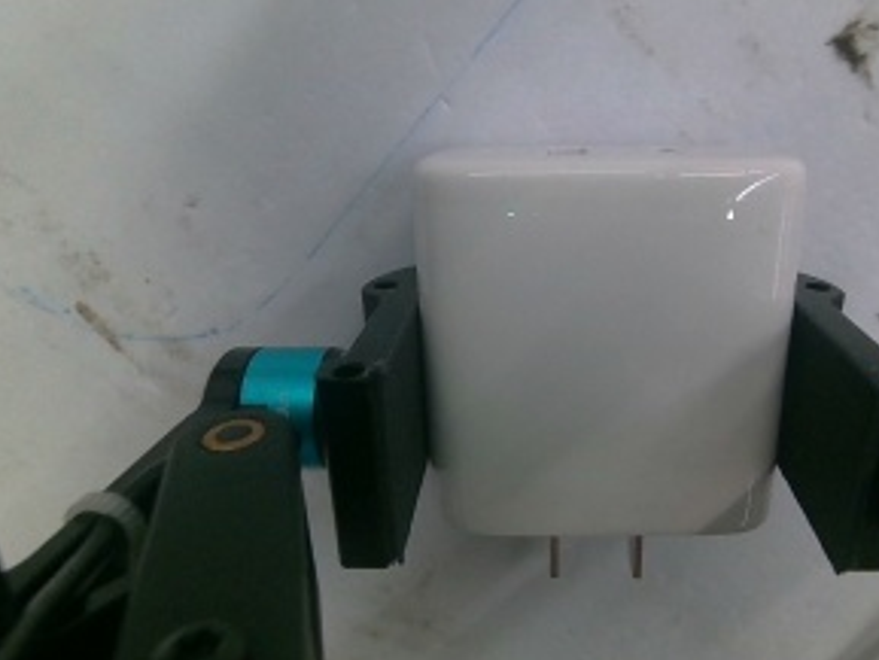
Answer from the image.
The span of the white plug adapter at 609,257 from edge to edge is 4.0 centimeters.
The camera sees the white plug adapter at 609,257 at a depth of 6.9 centimeters.
